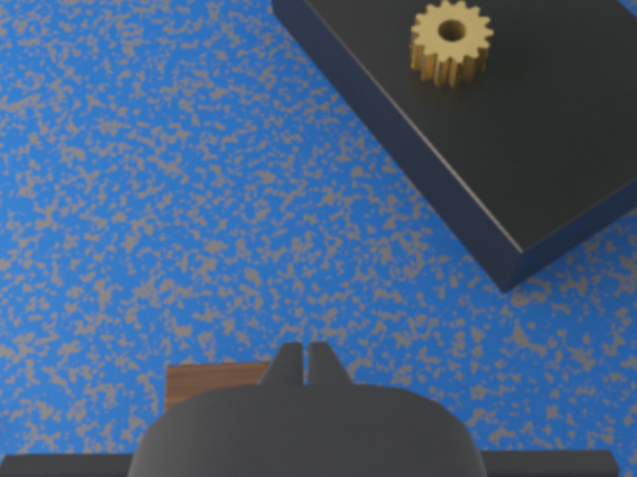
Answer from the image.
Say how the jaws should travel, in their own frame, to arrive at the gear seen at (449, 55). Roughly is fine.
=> To get to the gear seen at (449, 55): 0.06 meters right, 0.03 meters up and 0.17 meters forward.
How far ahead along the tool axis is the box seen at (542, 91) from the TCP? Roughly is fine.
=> Still 0.17 meters.
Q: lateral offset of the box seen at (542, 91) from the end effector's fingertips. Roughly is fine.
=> 0.10 meters right, more or less.
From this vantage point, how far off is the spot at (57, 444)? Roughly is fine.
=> Its depth is about 0.33 meters.
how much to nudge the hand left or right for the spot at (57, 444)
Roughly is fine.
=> 0.10 meters left.
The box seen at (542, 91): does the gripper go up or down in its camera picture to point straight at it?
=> Go up to aim at the box seen at (542, 91).
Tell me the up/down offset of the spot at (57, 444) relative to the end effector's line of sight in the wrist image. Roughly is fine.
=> The spot at (57, 444) is 0.12 meters down.
